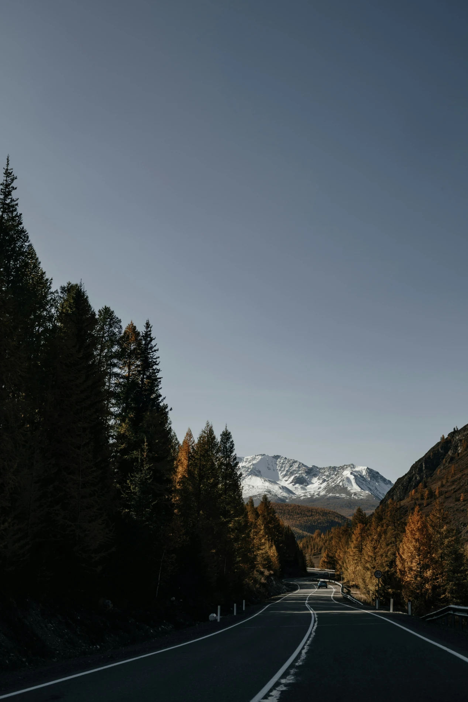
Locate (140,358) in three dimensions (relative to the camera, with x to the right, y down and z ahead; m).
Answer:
(-6.64, 0.51, 39.46)

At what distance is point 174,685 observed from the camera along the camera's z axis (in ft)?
30.6

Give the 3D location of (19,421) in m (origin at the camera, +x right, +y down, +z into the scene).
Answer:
(-8.07, 2.63, 20.96)

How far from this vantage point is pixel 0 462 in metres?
18.3

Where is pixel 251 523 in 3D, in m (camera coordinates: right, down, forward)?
(2.32, 22.28, 71.62)

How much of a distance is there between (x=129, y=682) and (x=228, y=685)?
72.7 inches

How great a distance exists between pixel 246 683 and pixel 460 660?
5371mm

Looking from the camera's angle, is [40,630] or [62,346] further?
[62,346]

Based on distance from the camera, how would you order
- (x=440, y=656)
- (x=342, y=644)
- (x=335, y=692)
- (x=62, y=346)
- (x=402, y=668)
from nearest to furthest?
(x=335, y=692)
(x=402, y=668)
(x=440, y=656)
(x=342, y=644)
(x=62, y=346)

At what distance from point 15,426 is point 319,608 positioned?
32.0m

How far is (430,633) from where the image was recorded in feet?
63.0

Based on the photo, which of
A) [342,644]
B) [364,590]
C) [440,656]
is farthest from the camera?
[364,590]

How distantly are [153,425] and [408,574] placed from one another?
38.9 metres

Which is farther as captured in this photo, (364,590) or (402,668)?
(364,590)

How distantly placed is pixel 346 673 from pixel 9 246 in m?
25.0

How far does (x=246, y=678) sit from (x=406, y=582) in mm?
55356

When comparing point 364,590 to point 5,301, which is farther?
point 364,590

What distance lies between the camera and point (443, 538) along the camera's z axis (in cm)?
5707

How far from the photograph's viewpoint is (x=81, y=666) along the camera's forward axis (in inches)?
503

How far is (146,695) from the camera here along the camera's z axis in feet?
28.0

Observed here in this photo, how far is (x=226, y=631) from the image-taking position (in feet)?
74.7

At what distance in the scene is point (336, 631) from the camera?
783 inches

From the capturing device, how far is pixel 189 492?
1804 inches
